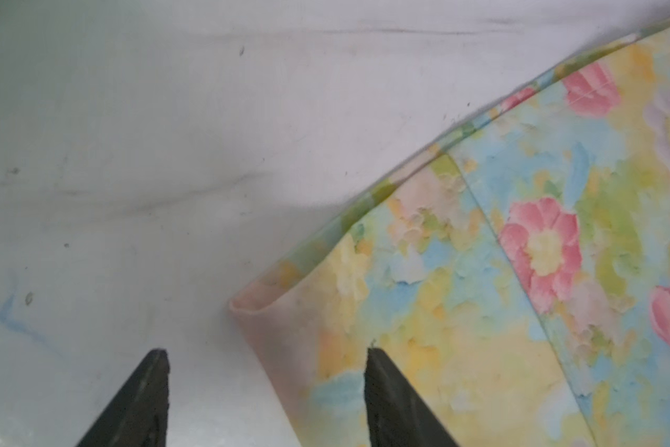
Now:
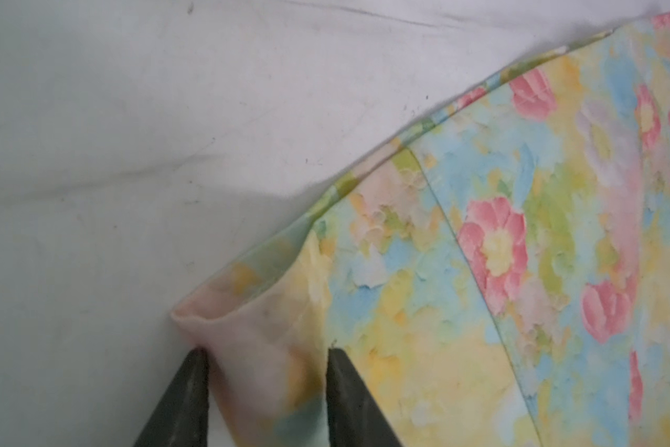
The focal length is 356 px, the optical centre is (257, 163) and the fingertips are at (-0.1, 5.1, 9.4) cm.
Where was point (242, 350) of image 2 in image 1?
[281, 332]
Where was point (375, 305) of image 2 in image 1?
[414, 299]
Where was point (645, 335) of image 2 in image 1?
out of view
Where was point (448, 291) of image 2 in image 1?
[488, 289]
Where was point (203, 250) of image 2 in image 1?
[256, 251]
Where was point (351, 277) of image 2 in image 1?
[389, 274]
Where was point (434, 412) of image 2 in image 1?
[474, 400]
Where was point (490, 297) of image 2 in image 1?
[535, 295]
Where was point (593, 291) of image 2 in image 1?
[665, 294]
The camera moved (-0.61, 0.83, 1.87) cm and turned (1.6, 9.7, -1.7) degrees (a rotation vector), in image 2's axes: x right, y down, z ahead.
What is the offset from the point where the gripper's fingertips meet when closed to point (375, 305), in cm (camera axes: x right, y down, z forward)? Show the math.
In image 1: (414, 299)
Lens distortion: small
With the camera's turn undone = (414, 299) rotated by (-1.6, -9.7, 1.7) degrees = (344, 306)
Shift in x = 344 − 375 = -31 px
Pixels from centre = 344 − 257 = 87 px
Depth = (focal length × move right − pixels from centre × move ahead) ÷ shift = (356 × (-0.61) − 87 × 1.87) ÷ (-31) = (-217.16 − 162.69) ÷ (-31) = -379.85 ÷ (-31) = 12.3 cm
Right of the camera ≈ 4.1 cm
Down from the camera ≈ 4.6 cm
From the fingertips = (right, down, depth) − fingertips = (4.1, 4.6, 12.3) − (-0.1, 5.1, 9.4) = (4.2, -0.5, 2.9) cm
Would closing now pinch that exact spot? no
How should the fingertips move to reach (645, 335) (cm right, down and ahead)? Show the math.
In image 1: out of view, so can't triangulate
Depth ≈ 21.1 cm
Right of the camera ≈ 23.1 cm
Down from the camera ≈ 9.6 cm
From the fingertips = (right, down, depth) − fingertips = (23.1, 9.6, 21.1) − (-0.1, 5.1, 9.4) = (23.2, 4.5, 11.7) cm
Would closing now pinch that exact spot? no
